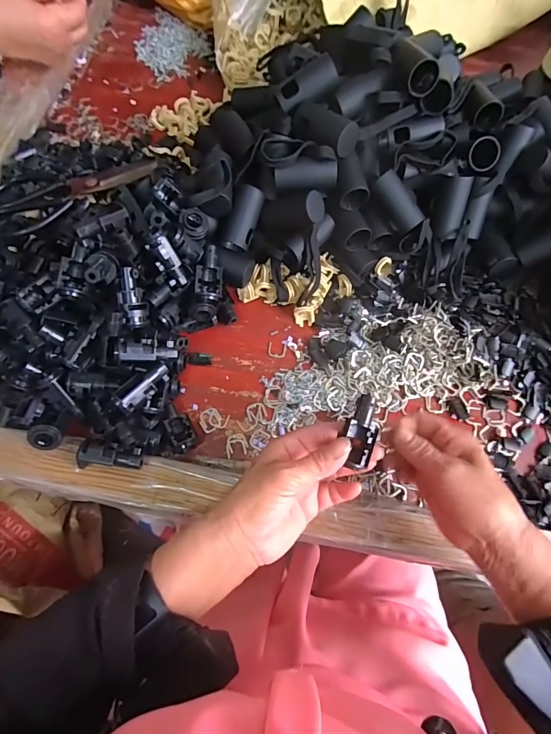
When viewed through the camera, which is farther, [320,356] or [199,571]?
[320,356]

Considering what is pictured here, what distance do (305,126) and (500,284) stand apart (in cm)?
26.4

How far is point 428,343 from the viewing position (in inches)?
16.44

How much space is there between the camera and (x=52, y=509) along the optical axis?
781 millimetres

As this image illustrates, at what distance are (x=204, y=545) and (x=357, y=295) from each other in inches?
11.89

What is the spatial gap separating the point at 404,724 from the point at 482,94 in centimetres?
57.5

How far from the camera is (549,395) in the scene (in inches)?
15.74

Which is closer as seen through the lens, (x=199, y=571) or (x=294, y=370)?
(x=199, y=571)

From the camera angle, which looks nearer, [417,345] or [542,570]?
[542,570]

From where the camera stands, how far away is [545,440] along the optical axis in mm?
392

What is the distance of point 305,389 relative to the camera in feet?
1.309

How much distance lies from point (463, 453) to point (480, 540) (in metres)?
0.059

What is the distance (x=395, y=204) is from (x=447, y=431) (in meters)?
0.236

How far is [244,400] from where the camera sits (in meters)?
0.399

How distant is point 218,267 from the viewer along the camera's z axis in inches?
15.05

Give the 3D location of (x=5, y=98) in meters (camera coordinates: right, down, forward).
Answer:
(-0.332, -0.331, 0.479)

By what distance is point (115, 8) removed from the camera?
0.596 meters

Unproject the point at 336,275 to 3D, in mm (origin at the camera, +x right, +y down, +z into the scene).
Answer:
(68, -103, 438)

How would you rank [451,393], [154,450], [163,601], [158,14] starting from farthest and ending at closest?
[158,14] → [451,393] → [154,450] → [163,601]

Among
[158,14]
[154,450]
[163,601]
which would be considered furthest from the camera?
[158,14]

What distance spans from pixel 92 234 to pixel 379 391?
307 millimetres

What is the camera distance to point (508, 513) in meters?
0.261

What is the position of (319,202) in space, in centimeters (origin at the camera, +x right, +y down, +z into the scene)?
(4.3, -16.4, 38.8)
